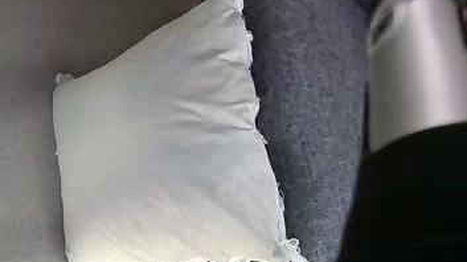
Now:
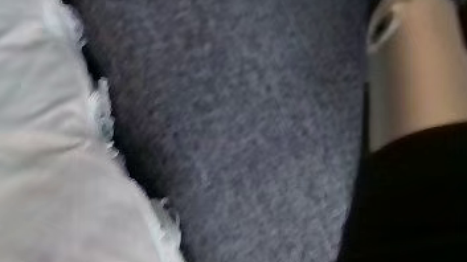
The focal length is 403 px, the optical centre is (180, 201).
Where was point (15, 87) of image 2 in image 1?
[220, 84]
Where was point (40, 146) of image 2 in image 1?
[226, 123]
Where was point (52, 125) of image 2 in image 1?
[237, 112]
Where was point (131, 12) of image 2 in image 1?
[294, 64]
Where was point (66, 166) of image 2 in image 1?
[239, 139]
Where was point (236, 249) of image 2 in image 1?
[322, 224]
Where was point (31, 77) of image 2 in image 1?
[231, 81]
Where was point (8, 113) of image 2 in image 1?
[212, 98]
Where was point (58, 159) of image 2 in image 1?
[235, 134]
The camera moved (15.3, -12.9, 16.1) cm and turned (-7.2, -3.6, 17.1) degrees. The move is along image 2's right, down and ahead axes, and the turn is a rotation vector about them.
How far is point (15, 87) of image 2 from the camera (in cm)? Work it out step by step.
In image 1: (220, 84)
Lens distortion: small
Without the rotation = (220, 84) rotated by (7.2, 3.6, -17.1) degrees = (202, 16)
Shift in x = 202 - 15 = 187 px
Pixels from centre = 202 - 180 = 22 px
Depth = (focal length * move right - pixels from centre * move ahead) / shift = (403 * 15.3 - 22 * 16.1) / 187 = (6165.9 - 354.2) / 187 = 5811.7 / 187 = 31.1 cm
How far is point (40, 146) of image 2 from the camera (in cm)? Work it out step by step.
In image 1: (226, 123)
Lens distortion: small
Without the rotation = (226, 123) rotated by (7.2, 3.6, -17.1) degrees = (220, 54)
Shift in x = 220 - 40 = 180 px
Pixels from centre = 220 - 180 = 40 px
Depth = (focal length * move right - pixels from centre * move ahead) / shift = (403 * 15.3 - 40 * 16.1) / 180 = (6165.9 - 644) / 180 = 5521.9 / 180 = 30.7 cm
